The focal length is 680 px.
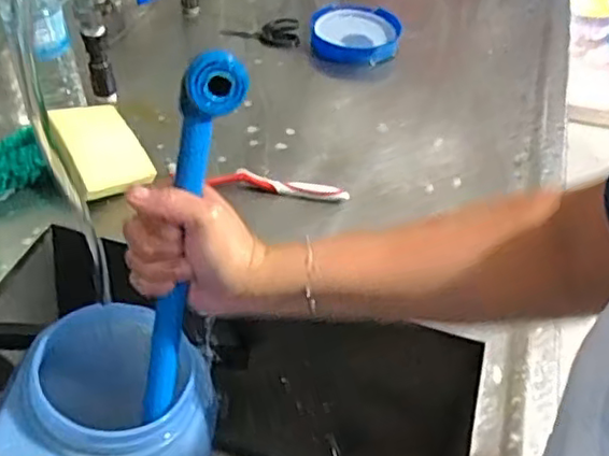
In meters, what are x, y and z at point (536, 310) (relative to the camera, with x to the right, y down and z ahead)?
(0.148, 0.052, 0.441)

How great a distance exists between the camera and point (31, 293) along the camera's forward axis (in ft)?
2.139

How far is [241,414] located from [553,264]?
0.548 m

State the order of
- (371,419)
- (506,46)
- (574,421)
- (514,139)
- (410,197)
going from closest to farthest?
(574,421) → (410,197) → (514,139) → (371,419) → (506,46)

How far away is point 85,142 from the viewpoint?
2.189 feet

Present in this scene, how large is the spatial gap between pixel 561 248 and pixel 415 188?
0.989 feet

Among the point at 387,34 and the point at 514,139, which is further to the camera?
the point at 387,34

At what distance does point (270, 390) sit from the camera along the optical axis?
34.53 inches

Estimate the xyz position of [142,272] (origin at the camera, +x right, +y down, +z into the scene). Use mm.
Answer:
(-109, 29, 456)

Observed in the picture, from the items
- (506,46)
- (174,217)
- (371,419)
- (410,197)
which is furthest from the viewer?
(506,46)

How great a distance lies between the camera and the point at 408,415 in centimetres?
86.9

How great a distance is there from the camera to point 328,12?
0.932 metres

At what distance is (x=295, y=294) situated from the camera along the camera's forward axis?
458 millimetres

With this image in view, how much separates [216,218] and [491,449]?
10.51 inches

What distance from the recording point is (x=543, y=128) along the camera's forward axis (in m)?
0.793

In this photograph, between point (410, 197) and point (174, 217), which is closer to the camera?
point (174, 217)

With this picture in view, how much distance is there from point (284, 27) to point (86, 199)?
409 millimetres

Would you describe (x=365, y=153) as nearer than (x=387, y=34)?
Yes

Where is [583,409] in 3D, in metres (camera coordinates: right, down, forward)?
(0.115, 0.074, 0.288)

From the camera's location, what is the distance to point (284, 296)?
1.505 feet

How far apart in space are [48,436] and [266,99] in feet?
1.595

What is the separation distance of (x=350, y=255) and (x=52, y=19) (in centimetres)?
42.0

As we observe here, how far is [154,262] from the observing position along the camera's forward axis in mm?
455
